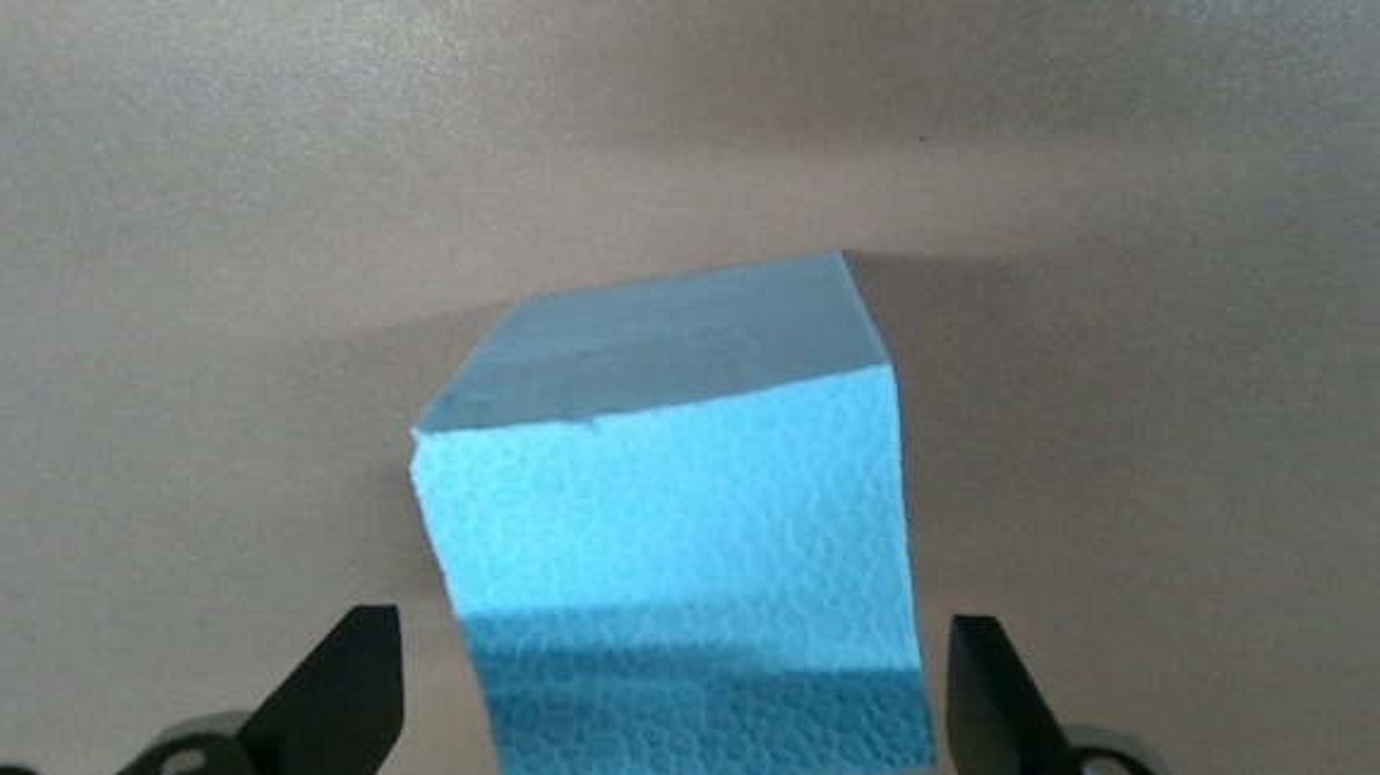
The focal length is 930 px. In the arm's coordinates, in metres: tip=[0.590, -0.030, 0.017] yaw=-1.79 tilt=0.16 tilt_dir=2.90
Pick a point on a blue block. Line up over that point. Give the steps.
Blue block: pixel (682, 550)
Going straight down, the gripper lands at: (681, 620)
Error right in the picture ≈ 0.005 m
Error up in the picture ≈ 0.048 m
Picture right, in the arm's axes = (cos(yaw), sin(yaw)) = (cos(-1.79), sin(-1.79)) = (-0.217, -0.976)
Picture up, in the arm's axes = (-sin(yaw), cos(yaw)) = (0.976, -0.217)
Move = error right × picture right + error up × picture up = 0.005 × (-0.217, -0.976) + 0.048 × (0.976, -0.217) = (0.046, -0.015) m
Target = tip + move = (0.590, -0.030) + (0.046, -0.015) = (0.636, -0.045) m
Distance to move = √(0.046² + (-0.015)²) = 0.048 m
Lined up before moving (within 0.02 m)? 0.048 ≥ 0.02, so no
